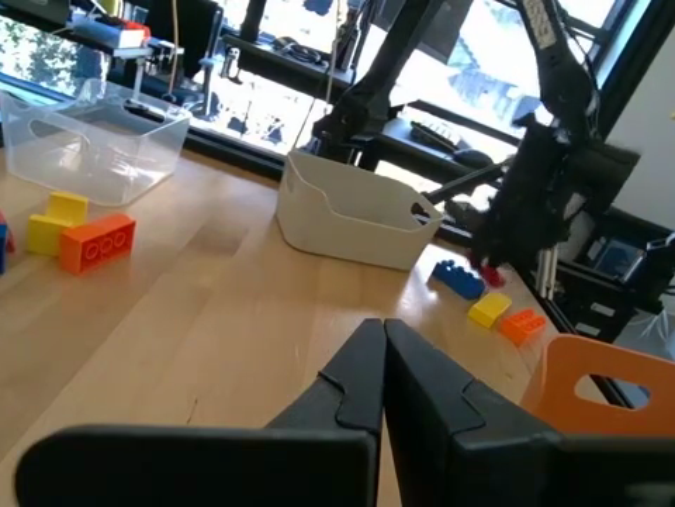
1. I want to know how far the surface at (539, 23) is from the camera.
21.3 in
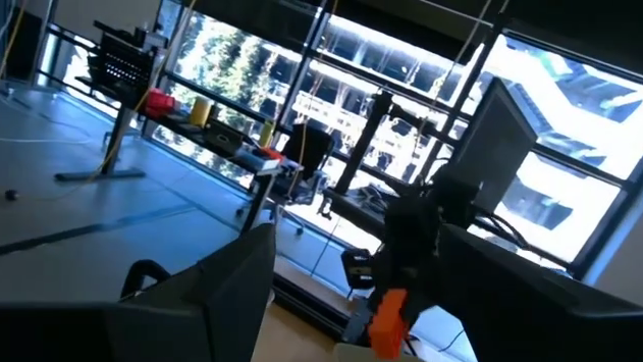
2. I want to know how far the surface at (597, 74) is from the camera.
113.5 in
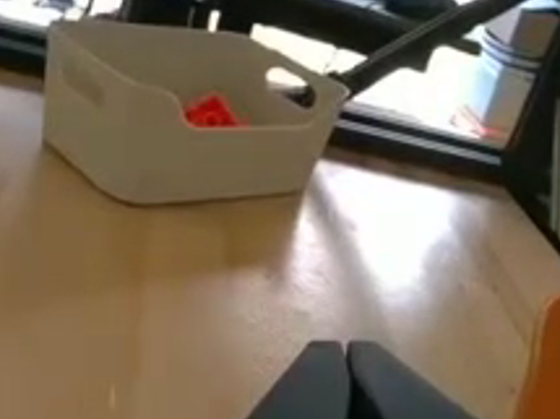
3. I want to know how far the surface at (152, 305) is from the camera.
17.9 in
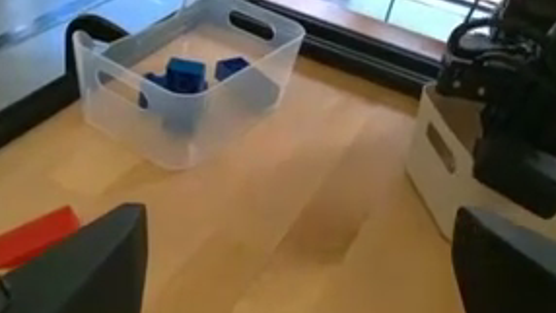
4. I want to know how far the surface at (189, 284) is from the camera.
17.9 in
